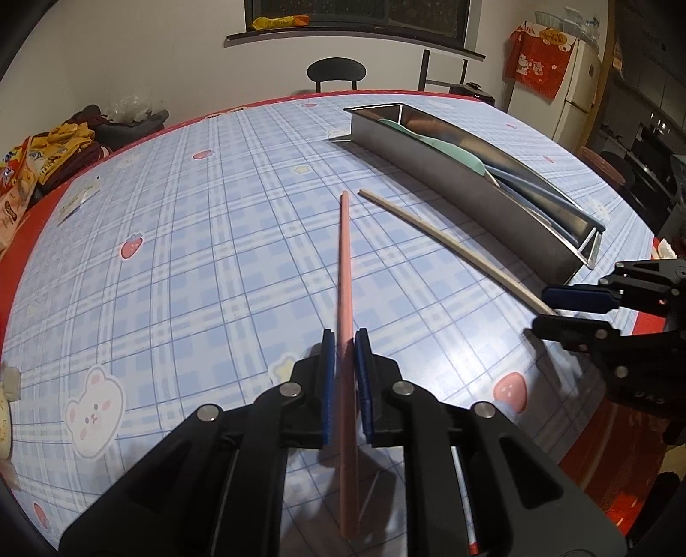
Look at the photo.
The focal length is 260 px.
Which of the surface at (x=532, y=371) and the surface at (x=508, y=313) is at the front, depth-wise?
=> In the depth comparison of the surface at (x=532, y=371) and the surface at (x=508, y=313), the closer one is the surface at (x=532, y=371).
Determine the additional camera distance of the surface at (x=547, y=197) over the pink chopstick @ (x=345, y=274). Measure in cm.
=> The difference in camera distance, the surface at (x=547, y=197) minus the pink chopstick @ (x=345, y=274), is 2.6cm.
Looking at this photo, what's the depth of the surface at (x=502, y=383) (cm)?
=> The surface at (x=502, y=383) has a depth from the camera of 11.7cm.
